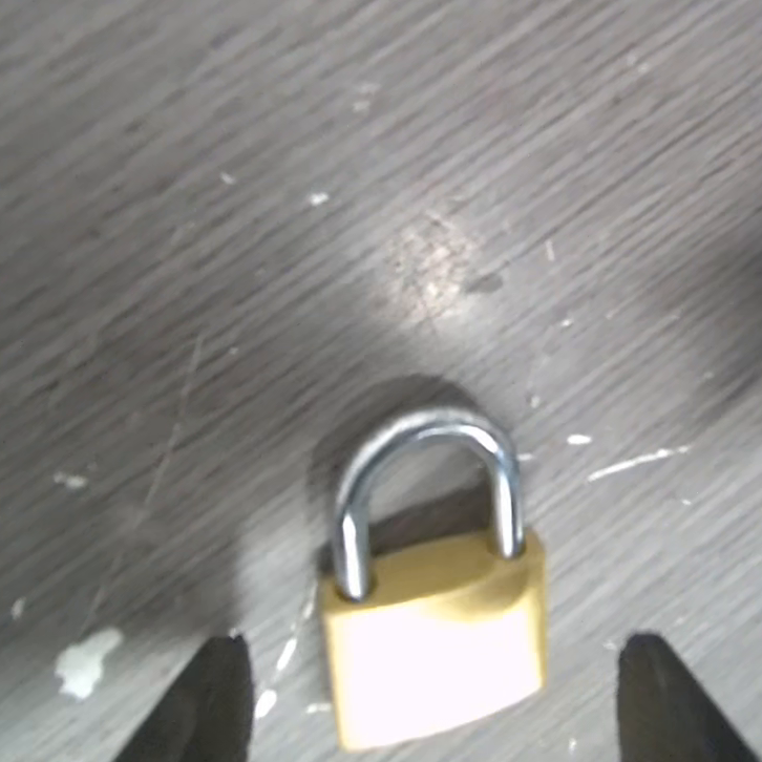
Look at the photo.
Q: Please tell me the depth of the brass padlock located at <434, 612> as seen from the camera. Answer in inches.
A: Around 4.1 in
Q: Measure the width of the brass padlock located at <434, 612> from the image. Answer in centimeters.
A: Around 3.5 cm
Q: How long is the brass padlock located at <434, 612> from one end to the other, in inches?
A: Around 1.9 in
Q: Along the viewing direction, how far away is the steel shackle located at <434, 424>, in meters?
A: Around 0.101 m
